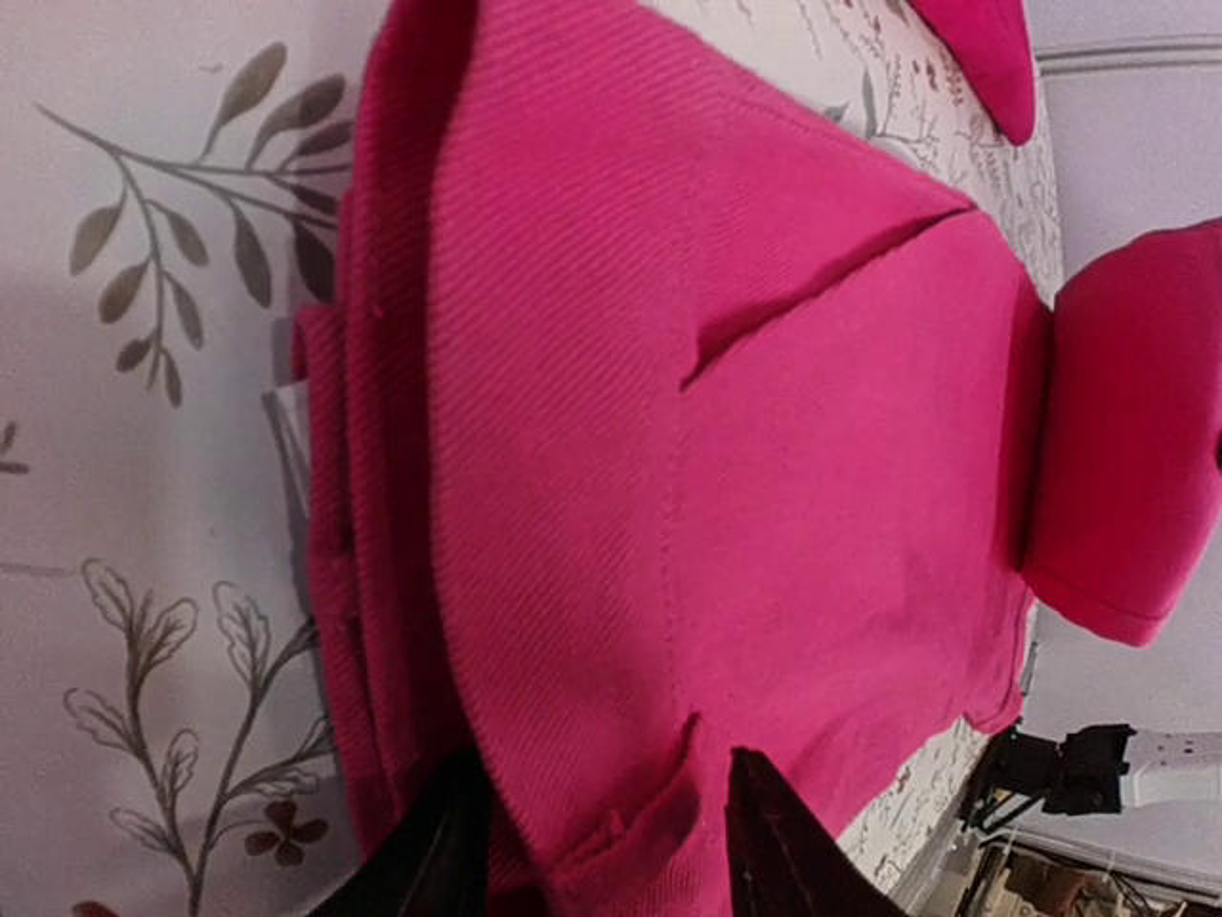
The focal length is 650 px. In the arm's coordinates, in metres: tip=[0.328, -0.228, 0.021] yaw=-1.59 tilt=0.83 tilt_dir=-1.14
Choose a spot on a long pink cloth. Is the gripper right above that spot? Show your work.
Long pink cloth: pixel (676, 373)
Going straight down, the gripper lands at: (602, 776)
Error right in the image ≈ 0.020 m
Error up in the image ≈ 0.062 m
Image right, in the arm's axes = (cos(yaw), sin(yaw)) = (cos(-1.59), sin(-1.59)) = (-0.019, -1.000)
Image up, in the arm's axes = (-sin(yaw), cos(yaw)) = (1.000, -0.019)
Move = error right * image right + error up * image up = 0.020 * (-0.019, -1.000) + 0.062 * (1.000, -0.019) = (0.062, -0.021) m
Goal = tip + move = (0.328, -0.228) + (0.062, -0.021) = (0.390, -0.249) m
Length of the move = sqrt(0.062^2 + (-0.021)^2) = 0.065 m
Lined up (within 0.02 m)? 0.065 >= 0.02, so no
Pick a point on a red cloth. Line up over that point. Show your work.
Red cloth: pixel (982, 33)
Going straight down, the gripper lands at: (602, 776)
Error right in the image ≈ 0.234 m
Error up in the image ≈ 0.226 m
Image right, in the arm's axes = (cos(yaw), sin(yaw)) = (cos(-1.59), sin(-1.59)) = (-0.019, -1.000)
Image up, in the arm's axes = (-sin(yaw), cos(yaw)) = (1.000, -0.019)
Move = error right * image right + error up * image up = 0.234 * (-0.019, -1.000) + 0.226 * (1.000, -0.019) = (0.222, -0.238) m
Goal = tip + move = (0.328, -0.228) + (0.222, -0.238) = (0.550, -0.466) m
Length of the move = sqrt(0.222^2 + (-0.238)^2) = 0.325 m
Lined up to begin with (within 0.02 m)? 0.325 >= 0.02, so no
